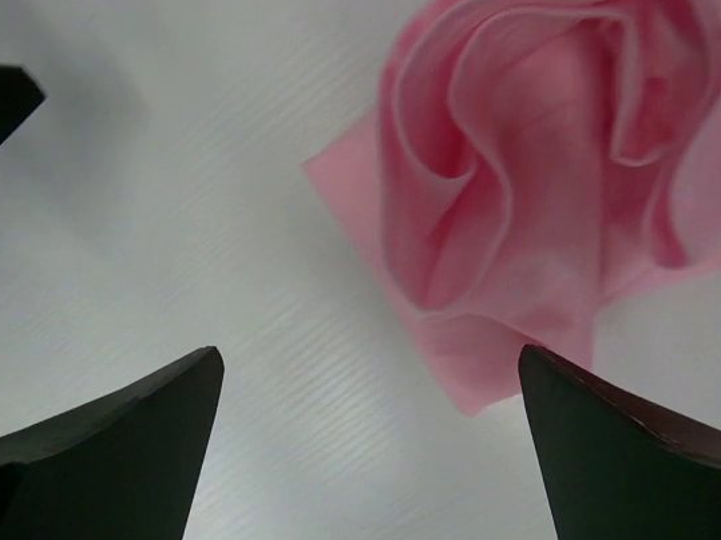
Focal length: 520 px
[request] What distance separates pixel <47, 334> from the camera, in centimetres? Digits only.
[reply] 27
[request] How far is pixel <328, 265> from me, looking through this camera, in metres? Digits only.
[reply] 0.24
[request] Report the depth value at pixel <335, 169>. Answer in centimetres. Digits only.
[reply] 23
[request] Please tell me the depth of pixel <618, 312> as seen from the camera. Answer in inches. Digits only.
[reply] 9
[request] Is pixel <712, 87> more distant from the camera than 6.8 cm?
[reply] Yes
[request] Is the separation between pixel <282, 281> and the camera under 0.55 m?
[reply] Yes
